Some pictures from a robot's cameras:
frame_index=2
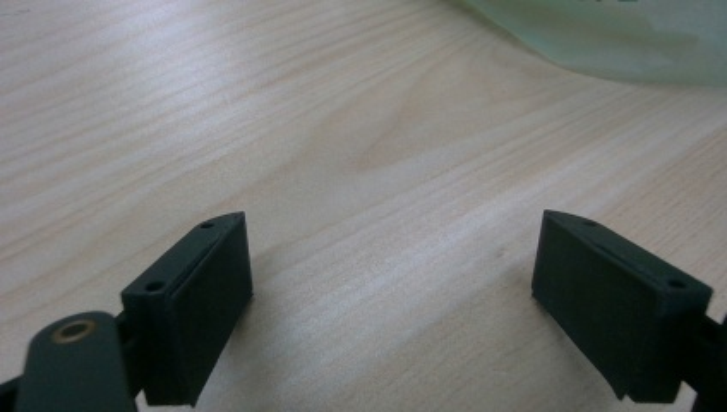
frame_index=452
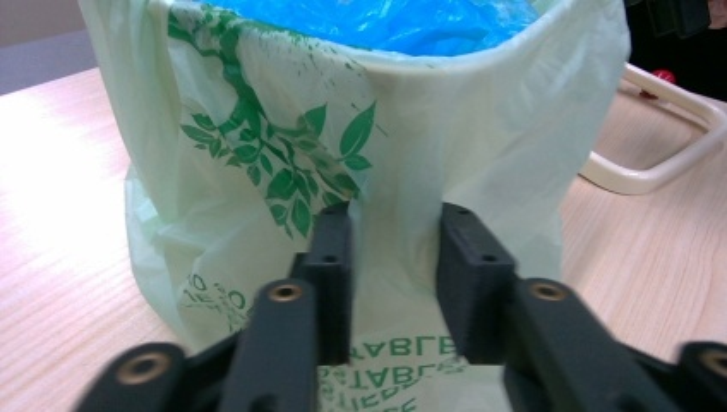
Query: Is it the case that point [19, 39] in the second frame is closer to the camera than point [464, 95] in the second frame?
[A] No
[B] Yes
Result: [A] No
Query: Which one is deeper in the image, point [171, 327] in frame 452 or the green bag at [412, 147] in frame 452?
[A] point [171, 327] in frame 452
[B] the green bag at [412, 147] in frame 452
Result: [A] point [171, 327] in frame 452
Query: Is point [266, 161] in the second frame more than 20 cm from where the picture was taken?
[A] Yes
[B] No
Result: [B] No
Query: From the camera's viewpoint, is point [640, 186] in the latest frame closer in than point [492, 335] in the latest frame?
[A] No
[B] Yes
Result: [A] No
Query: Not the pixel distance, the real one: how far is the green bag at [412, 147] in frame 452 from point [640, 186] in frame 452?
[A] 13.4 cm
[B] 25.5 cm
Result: [B] 25.5 cm
